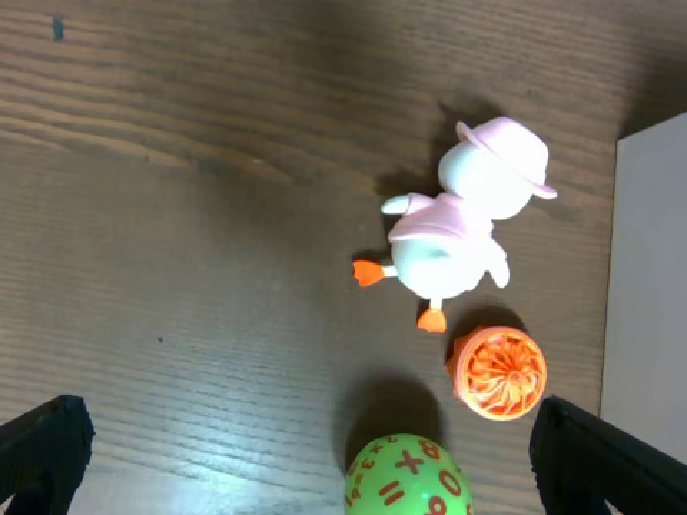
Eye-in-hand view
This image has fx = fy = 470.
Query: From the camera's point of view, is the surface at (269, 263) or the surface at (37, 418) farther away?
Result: the surface at (269, 263)
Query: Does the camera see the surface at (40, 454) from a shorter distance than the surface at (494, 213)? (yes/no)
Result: yes
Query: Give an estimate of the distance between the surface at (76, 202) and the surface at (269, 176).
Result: ~115 mm
